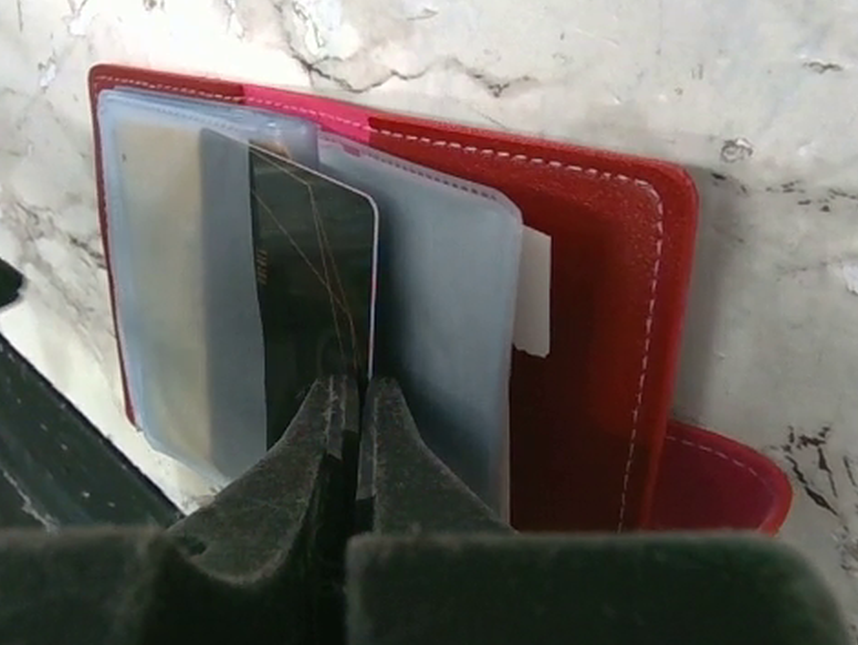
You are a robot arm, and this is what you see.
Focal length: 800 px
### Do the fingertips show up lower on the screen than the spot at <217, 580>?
no

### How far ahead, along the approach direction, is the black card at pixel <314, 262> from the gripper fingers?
1.9 cm

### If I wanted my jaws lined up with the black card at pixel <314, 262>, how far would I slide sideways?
1.0 cm to the left

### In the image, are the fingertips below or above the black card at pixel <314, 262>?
below

